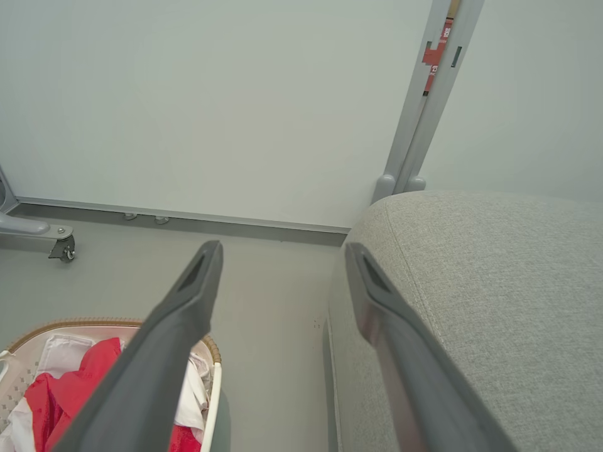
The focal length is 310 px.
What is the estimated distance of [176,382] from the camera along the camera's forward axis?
0.069 meters

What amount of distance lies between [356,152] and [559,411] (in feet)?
1.822

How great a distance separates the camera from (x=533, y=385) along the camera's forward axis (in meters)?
0.222

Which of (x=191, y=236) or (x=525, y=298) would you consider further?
(x=191, y=236)

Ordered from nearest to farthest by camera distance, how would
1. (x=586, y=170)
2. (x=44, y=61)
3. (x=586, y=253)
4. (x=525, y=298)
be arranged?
(x=525, y=298)
(x=586, y=253)
(x=44, y=61)
(x=586, y=170)

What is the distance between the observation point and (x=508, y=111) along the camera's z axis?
636 millimetres

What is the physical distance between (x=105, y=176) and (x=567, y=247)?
2.795 ft

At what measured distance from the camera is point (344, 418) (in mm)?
362

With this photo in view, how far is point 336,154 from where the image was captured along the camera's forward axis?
2.253 ft

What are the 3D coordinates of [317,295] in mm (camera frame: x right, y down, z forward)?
(35, 159, 704)

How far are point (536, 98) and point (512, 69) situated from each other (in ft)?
0.264

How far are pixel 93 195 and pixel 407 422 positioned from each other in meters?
0.881

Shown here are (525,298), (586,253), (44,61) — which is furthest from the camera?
(44,61)

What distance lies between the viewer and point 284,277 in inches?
29.16

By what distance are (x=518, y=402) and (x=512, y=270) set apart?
0.427 feet

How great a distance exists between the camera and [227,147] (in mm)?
673

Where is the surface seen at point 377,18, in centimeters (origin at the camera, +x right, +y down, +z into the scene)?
(13.0, -35.9, 54.0)

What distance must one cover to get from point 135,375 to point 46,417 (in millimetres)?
417

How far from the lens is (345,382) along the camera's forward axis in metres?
0.377

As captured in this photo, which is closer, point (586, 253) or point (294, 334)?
point (586, 253)

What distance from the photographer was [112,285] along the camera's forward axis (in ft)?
2.140

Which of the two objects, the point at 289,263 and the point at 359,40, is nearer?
the point at 359,40

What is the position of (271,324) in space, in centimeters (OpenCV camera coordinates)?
(-6.1, 20.3, 62.8)
